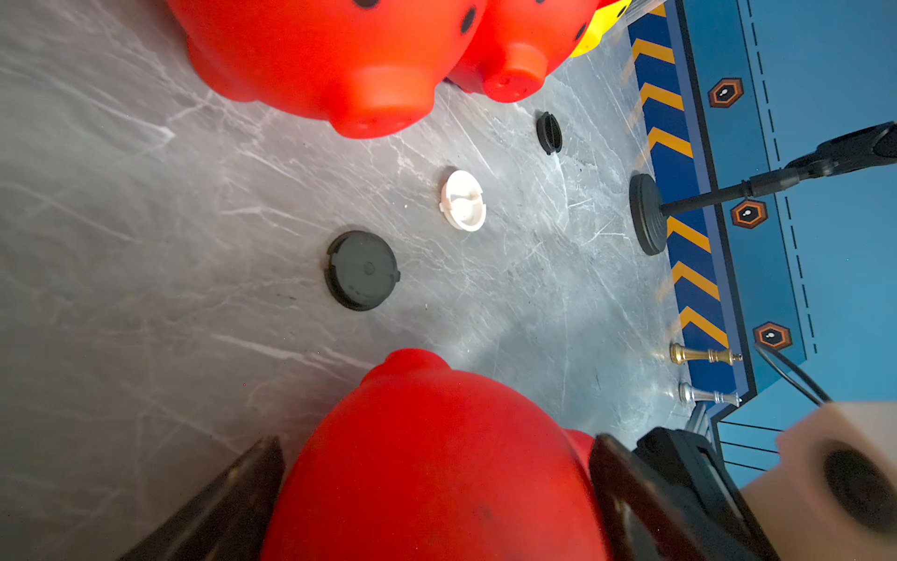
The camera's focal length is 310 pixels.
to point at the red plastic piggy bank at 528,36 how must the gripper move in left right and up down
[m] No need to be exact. 0.04 m right, 0.12 m up
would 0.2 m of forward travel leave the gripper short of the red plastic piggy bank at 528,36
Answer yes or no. No
